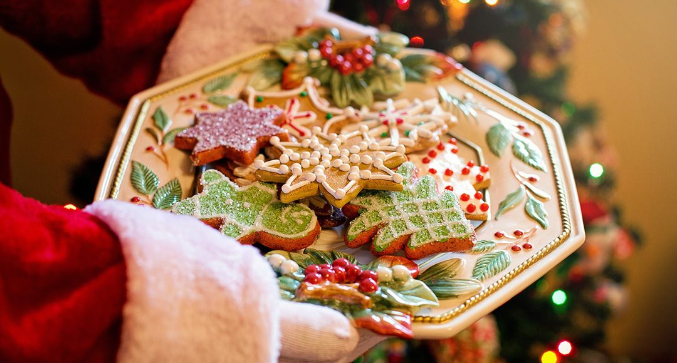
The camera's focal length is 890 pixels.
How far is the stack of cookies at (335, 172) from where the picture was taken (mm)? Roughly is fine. 619 mm
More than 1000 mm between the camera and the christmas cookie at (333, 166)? no
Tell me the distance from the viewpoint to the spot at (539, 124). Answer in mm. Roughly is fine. 703 mm
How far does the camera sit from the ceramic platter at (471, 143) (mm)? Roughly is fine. 689 mm
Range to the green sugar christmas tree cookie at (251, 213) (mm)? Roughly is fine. 600 mm
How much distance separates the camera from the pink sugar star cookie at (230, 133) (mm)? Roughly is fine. 655 mm
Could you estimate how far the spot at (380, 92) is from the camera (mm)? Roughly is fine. 728 mm
